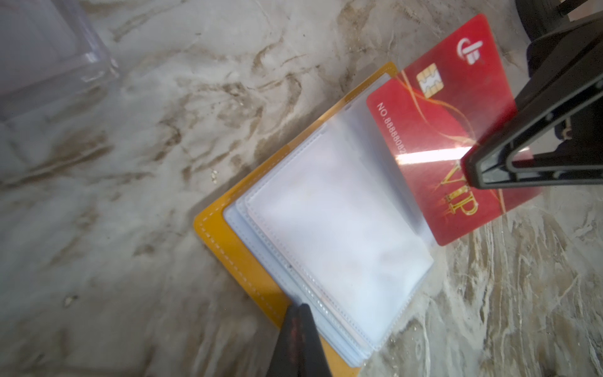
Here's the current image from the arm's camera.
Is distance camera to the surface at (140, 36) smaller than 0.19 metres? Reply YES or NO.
YES
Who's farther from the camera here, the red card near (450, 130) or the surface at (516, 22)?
the surface at (516, 22)
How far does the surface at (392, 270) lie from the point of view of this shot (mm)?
around 110 millimetres
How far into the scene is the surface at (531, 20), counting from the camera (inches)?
around 11.3 inches
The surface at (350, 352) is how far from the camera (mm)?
around 97 millimetres
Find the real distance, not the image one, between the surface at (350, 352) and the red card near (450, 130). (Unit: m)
around 0.106 metres
